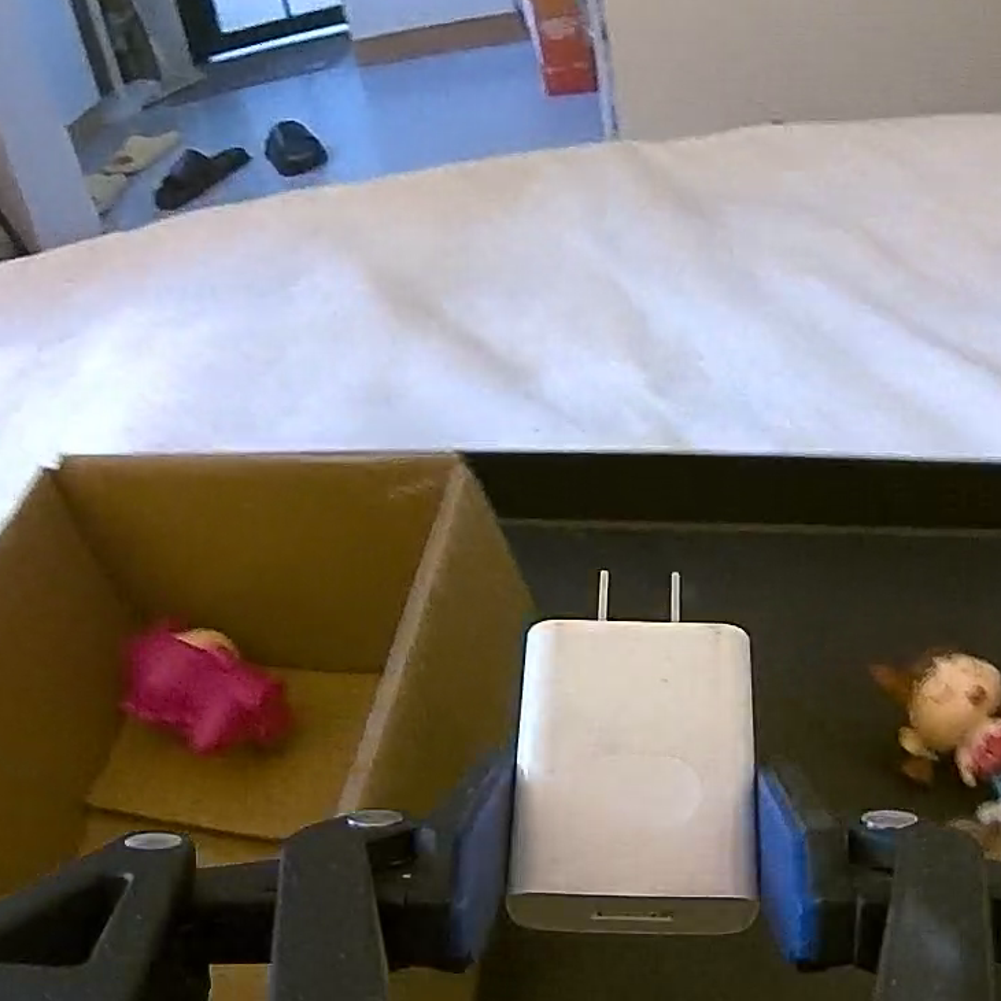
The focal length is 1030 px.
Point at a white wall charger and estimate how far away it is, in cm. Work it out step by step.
Position in the image: (632, 769)
Edge pixels: (631, 932), (638, 622)
Size in pixels = √((638 − 631)² + (932 − 622)²) = 310 px
Physical size ≈ 4.0 cm
Depth = focal length × physical size ÷ size in pixels = 1030 × 4.0 ÷ 310 = 13.3 cm
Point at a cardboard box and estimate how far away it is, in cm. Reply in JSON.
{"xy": [417, 638], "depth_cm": 23.2}
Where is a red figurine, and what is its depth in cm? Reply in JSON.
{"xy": [203, 693], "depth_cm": 30.2}
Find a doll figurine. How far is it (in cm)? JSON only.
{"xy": [971, 713], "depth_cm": 28.2}
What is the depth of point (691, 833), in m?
0.12
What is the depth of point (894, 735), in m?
0.31
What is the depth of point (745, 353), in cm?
49.0
